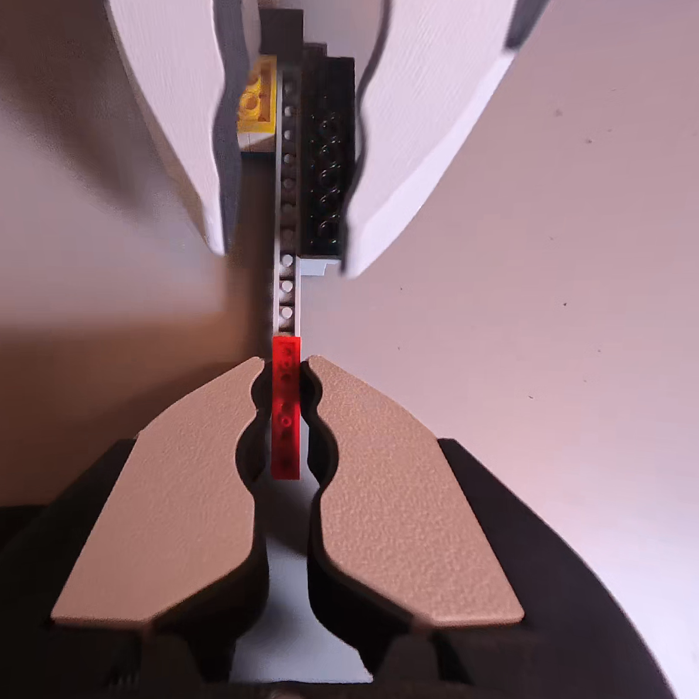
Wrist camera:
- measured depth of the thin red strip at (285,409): 13.3 centimetres.
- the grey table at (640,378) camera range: 17.1 centimetres.
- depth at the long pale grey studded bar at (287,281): 14.4 centimetres.
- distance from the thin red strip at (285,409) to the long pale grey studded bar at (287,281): 3.9 centimetres.
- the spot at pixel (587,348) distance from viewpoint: 17.0 centimetres.
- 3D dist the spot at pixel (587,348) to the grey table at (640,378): 2.0 centimetres.
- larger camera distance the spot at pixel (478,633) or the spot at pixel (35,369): The spot at pixel (35,369).
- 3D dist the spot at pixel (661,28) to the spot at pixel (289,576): 23.4 centimetres.
